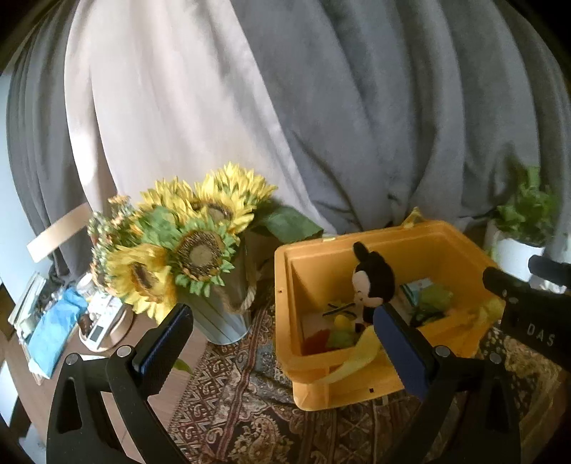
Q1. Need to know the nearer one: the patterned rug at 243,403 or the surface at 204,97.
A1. The patterned rug at 243,403 is in front.

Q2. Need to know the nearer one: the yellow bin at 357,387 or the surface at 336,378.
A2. The surface at 336,378 is in front.

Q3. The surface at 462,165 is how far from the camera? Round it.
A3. Around 27 cm.

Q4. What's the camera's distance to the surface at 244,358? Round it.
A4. Roughly 31 cm.

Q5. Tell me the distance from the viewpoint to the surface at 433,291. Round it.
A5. The camera is 28 cm from the surface at 433,291.

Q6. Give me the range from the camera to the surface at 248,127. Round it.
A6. About 31 cm.

